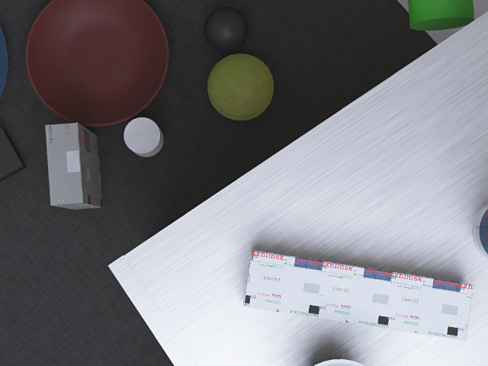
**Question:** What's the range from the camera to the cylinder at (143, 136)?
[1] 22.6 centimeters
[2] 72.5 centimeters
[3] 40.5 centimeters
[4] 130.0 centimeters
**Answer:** 4

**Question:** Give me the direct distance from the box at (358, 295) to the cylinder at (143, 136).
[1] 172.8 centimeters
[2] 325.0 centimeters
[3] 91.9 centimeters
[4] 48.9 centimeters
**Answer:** 4

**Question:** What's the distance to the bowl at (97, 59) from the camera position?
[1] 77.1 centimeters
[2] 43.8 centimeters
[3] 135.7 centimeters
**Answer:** 3

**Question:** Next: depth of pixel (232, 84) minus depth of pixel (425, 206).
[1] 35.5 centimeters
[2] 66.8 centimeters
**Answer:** 1

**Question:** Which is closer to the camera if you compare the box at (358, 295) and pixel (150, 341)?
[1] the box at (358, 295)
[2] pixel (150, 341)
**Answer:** 1

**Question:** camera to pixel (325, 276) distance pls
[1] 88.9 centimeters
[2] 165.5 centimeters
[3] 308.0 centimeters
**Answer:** 1

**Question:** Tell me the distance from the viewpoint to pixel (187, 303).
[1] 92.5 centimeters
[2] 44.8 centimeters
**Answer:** 1

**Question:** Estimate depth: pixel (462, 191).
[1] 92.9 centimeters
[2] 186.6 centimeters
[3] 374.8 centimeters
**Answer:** 1

